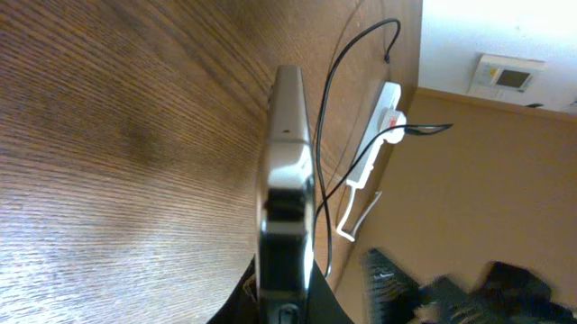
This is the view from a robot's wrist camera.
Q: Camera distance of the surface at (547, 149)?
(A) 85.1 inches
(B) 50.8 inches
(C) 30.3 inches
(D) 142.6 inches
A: (C) 30.3 inches
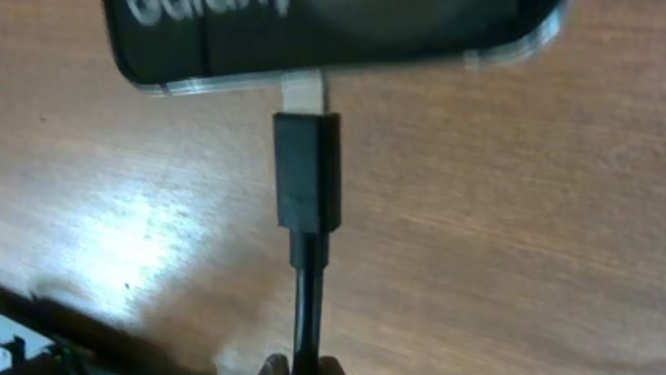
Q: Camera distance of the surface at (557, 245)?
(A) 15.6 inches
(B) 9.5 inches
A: (B) 9.5 inches
